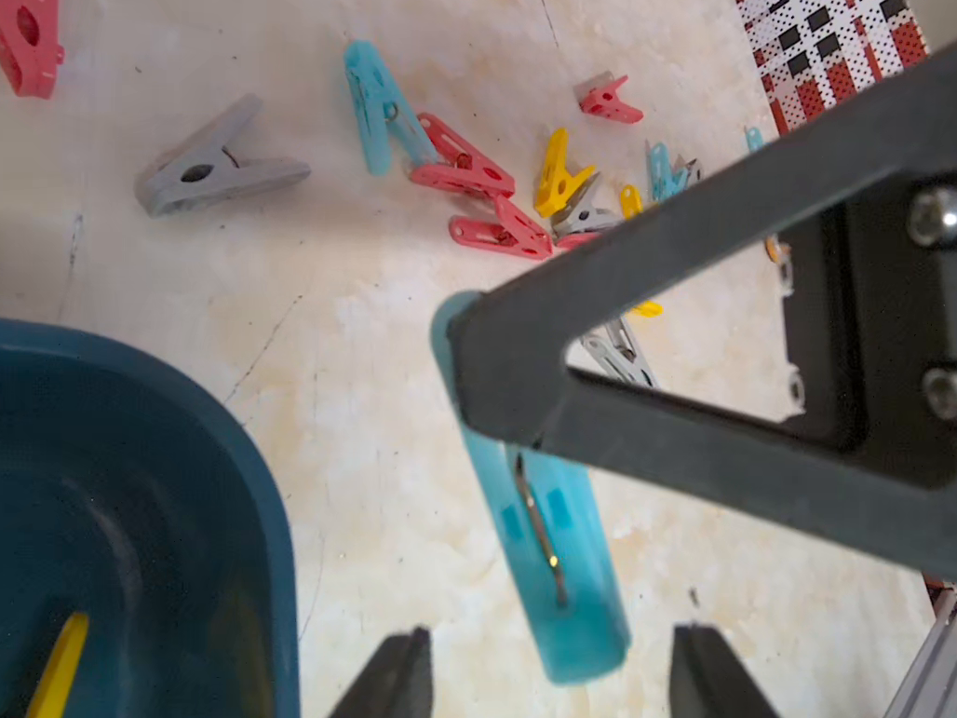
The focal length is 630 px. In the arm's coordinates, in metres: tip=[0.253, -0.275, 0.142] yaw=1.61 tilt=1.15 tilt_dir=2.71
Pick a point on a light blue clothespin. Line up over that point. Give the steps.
Light blue clothespin: pixel (535, 490)
Where the gripper would land: (549, 662)
Error right in the picture ≈ -0.010 m
Error up in the picture ≈ 0.021 m
Picture right, in the arm's axes = (cos(yaw), sin(yaw)) = (cos(1.61), sin(1.61)) = (-0.039, 0.999)
Picture up, in the arm's axes = (-sin(yaw), cos(yaw)) = (-0.999, -0.039)
Move = error right × picture right + error up × picture up = -0.010 × (-0.039, 0.999) + 0.021 × (-0.999, -0.039) = (-0.021, -0.011) m
Goal = tip + move = (0.253, -0.275) + (-0.021, -0.011) = (0.232, -0.286) m
Length of the move = √((-0.021)² + (-0.011)²) = 0.024 m
Lined up to begin with (within 0.02 m)? 0.024 ≥ 0.02, so no
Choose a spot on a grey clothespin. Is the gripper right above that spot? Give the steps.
Grey clothespin: pixel (200, 176)
Where the gripper would land: (549, 662)
Error right in the picture ≈ -0.042 m
Error up in the picture ≈ 0.132 m
Picture right, in the arm's axes = (cos(yaw), sin(yaw)) = (cos(1.61), sin(1.61)) = (-0.039, 0.999)
Picture up, in the arm's axes = (-sin(yaw), cos(yaw)) = (-0.999, -0.039)
Move = error right × picture right + error up × picture up = -0.042 × (-0.039, 0.999) + 0.132 × (-0.999, -0.039) = (-0.130, -0.047) m
Goal = tip + move = (0.253, -0.275) + (-0.130, -0.047) = (0.123, -0.322) m
Length of the move = √((-0.130)² + (-0.047)²) = 0.138 m
Lined up (within 0.02 m)? 0.138 ≥ 0.02, so no
